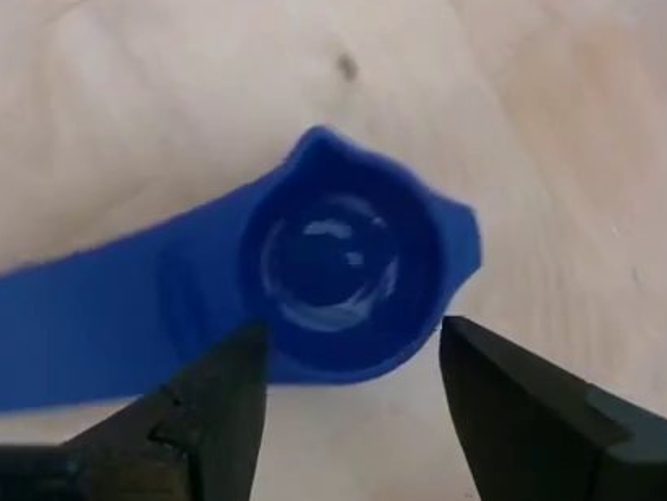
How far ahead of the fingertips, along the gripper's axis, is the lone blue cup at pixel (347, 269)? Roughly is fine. ~0.02 m
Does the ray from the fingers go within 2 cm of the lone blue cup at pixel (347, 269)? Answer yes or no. yes
